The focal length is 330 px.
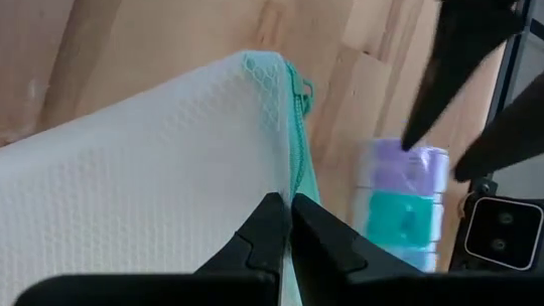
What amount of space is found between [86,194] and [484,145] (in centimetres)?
20.0

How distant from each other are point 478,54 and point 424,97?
0.083 feet

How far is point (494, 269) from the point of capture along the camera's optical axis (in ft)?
0.739

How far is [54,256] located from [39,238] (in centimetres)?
1.2

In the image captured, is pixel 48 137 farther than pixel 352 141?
No

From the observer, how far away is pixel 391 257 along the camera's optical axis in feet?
0.215

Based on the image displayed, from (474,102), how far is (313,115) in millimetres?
147

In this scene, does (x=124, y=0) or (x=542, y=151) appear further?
(x=124, y=0)

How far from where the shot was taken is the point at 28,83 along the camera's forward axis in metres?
0.163

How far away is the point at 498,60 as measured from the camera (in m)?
0.279

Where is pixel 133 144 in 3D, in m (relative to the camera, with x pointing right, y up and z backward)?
(-0.078, 0.005, -0.179)

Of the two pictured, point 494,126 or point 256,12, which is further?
point 256,12

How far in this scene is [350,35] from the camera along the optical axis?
23.3 cm

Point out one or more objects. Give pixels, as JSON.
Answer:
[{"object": "mesh pouch", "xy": [135, 171]}]

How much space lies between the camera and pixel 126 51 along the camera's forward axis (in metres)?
0.181

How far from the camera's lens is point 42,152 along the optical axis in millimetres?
165

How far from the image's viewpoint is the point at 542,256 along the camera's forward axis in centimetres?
20.7

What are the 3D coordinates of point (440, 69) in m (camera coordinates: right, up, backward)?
(0.067, 0.033, -0.132)
